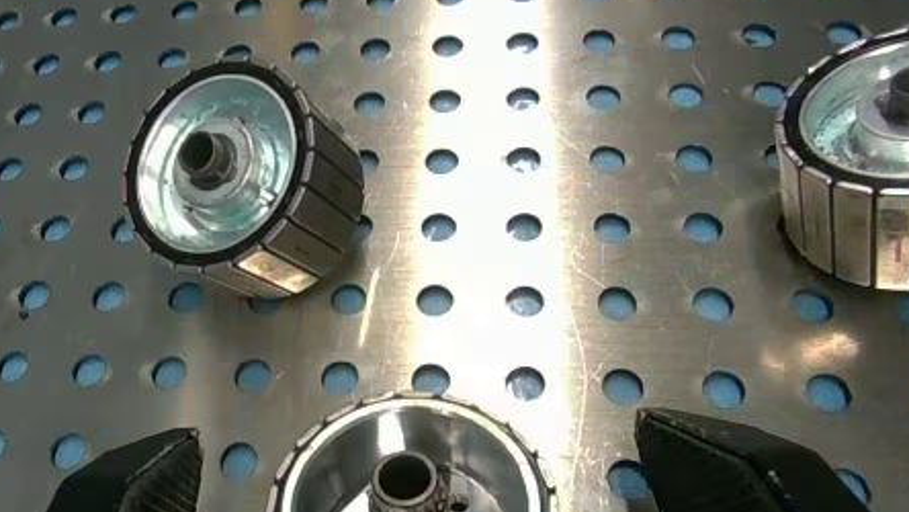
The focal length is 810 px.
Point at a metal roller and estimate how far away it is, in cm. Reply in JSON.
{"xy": [885, 130], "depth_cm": 11.5}
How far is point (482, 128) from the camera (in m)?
0.155
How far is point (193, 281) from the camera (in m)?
0.150
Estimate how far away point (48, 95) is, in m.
0.180
